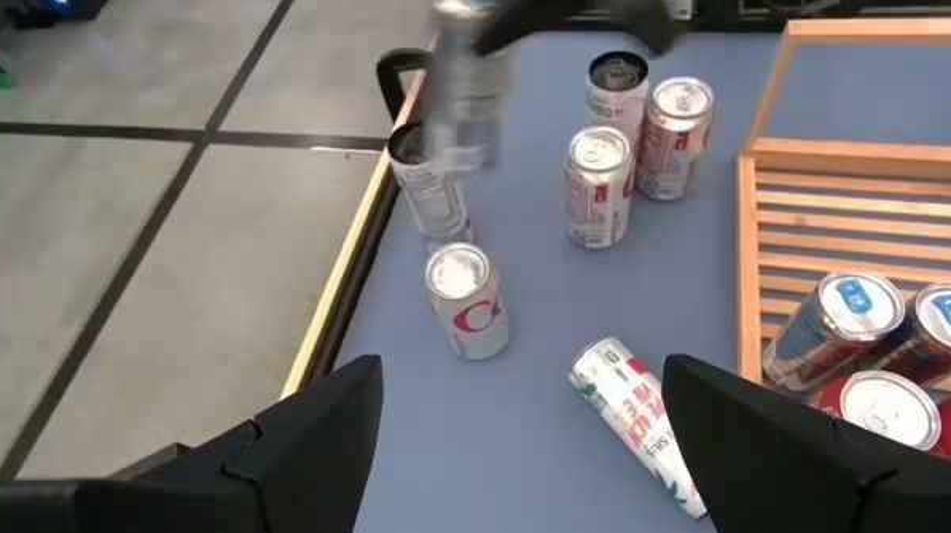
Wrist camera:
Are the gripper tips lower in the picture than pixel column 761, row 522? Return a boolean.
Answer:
False
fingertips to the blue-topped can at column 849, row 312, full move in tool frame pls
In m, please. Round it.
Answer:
0.25m right / 0.08m down / 0.24m forward
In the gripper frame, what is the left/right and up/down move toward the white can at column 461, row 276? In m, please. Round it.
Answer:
0.02m left / 0.08m down
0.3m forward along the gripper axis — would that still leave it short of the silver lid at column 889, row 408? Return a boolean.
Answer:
False
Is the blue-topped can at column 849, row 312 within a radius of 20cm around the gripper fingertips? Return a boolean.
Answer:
False
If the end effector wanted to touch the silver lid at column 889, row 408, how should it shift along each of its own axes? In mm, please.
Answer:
261mm right / 132mm down / 193mm forward
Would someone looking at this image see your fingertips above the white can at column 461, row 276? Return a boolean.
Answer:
False
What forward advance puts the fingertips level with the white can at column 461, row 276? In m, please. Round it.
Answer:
0.31m
